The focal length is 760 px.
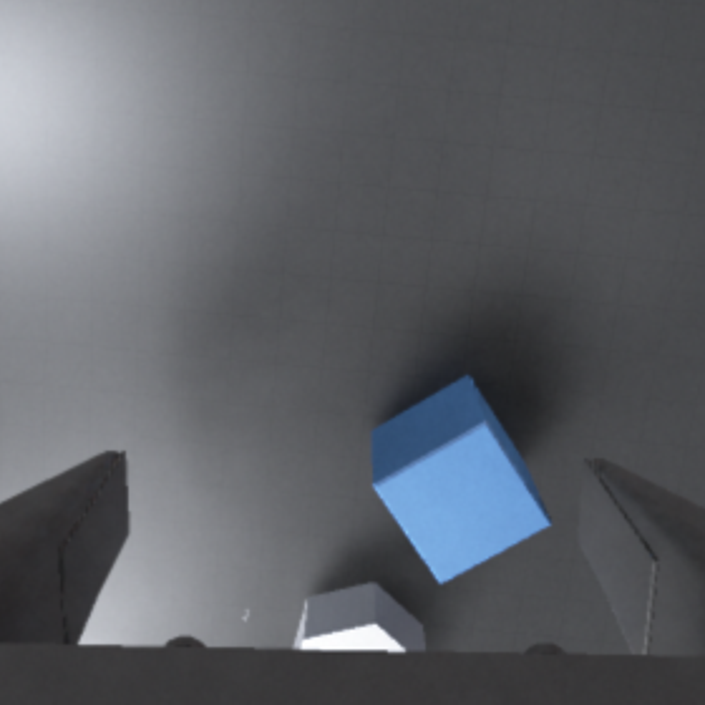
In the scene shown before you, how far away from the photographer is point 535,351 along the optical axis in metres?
0.153

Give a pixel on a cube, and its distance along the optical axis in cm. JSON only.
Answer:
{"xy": [454, 479], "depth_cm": 13.6}

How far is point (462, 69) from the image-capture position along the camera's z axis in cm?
13.5

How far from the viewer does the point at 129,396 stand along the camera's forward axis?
0.513 feet

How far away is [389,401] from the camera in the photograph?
0.513ft
